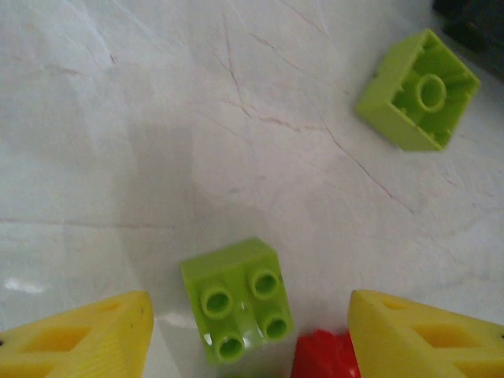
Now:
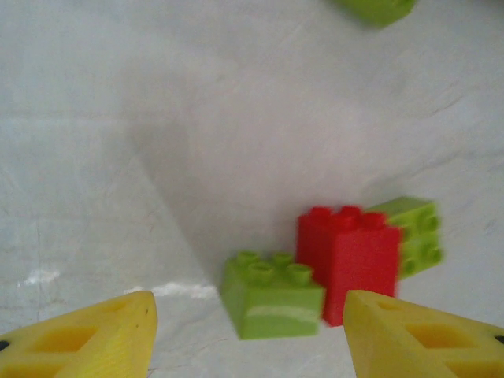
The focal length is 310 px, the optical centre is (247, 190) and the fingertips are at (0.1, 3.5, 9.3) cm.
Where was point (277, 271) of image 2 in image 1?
out of view
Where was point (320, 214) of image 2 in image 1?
[319, 337]
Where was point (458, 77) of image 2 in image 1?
[478, 200]
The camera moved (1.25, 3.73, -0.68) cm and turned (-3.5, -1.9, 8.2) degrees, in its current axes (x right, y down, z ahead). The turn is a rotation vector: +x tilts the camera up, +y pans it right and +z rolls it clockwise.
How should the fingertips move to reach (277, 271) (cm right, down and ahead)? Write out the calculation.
Match in image 1: out of view, so can't triangulate
Estimated depth: about 12.4 cm
Right of the camera = (x - centre x) * depth / focal length = (277 - 247) * 12.4 / 310 = 1.2 cm
Down from the camera = (y - centre y) * depth / focal length = (271 - 190) * 12.4 / 310 = 3.2 cm
Offset = (right, down, depth) - fingertips = (1.2, 3.2, 12.4) - (0.1, 3.5, 9.3) = (1.1, -0.3, 3.1) cm
Between the fingers? no
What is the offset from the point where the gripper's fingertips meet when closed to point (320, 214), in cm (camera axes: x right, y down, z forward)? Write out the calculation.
Match in image 1: (319, 337)
Lens distortion: small
With the camera's turn undone = (319, 337) rotated by (3.5, 1.9, -8.2) degrees = (347, 304)
Shift in y = 304 - 214 = 90 px
Pixels from centre = 304 - 190 = 114 px
Depth = (focal length * move down - pixels from centre * move ahead) / shift = (310 * 3.73 - 114 * (-0.68)) / 90 = (1156.3 - (-77.52)) / 90 = 1233.82 / 90 = 13.7 cm
Right of the camera = (x - centre x) * depth / focal length = (320 - 247) * 13.7 / 310 = 3.2 cm
Down from the camera = (y - centre y) * depth / focal length = (214 - 190) * 13.7 / 310 = 1.1 cm
Offset = (right, down, depth) - fingertips = (3.2, 1.1, 13.7) - (0.1, 3.5, 9.3) = (3.1, -2.4, 4.4) cm
Between the fingers? no
